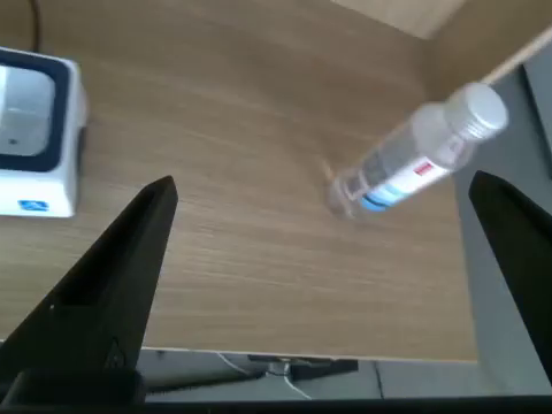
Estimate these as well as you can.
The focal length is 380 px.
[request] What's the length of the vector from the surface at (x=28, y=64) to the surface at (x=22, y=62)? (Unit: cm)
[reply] 0.3 cm
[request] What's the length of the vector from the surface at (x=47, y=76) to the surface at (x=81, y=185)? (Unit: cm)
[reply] 8.3 cm
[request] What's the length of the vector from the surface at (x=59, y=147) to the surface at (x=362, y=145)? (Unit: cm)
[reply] 30.5 cm
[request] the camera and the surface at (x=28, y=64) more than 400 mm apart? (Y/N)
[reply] N
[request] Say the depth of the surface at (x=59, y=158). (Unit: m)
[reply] 0.234 m
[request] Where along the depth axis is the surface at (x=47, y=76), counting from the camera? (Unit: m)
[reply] 0.244 m
